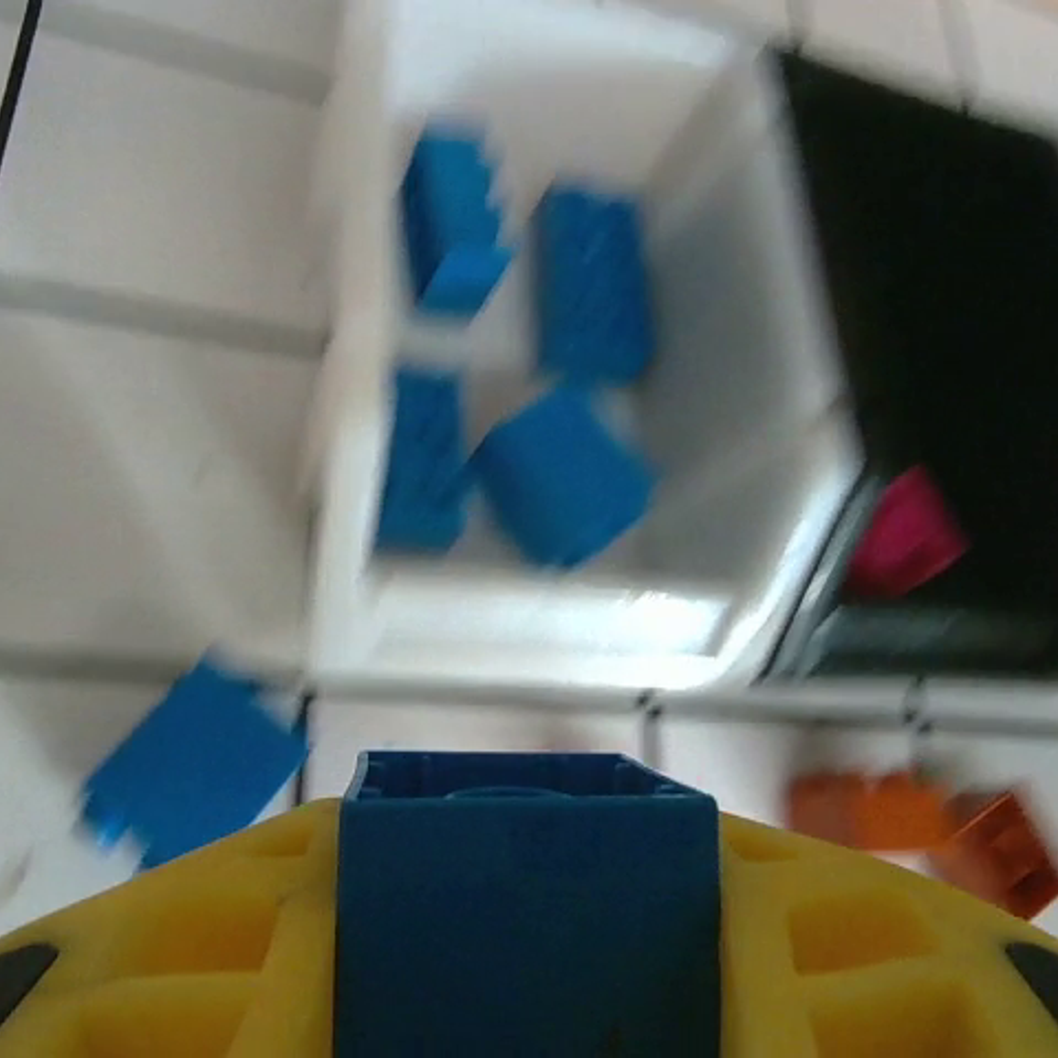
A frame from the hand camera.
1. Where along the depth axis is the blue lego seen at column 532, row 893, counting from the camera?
6.6 cm.
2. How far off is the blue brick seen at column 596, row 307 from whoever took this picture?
27.0 cm.
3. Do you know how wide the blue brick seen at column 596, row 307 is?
3.6 cm.
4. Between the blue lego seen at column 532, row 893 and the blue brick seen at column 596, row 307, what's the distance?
22.9 cm.
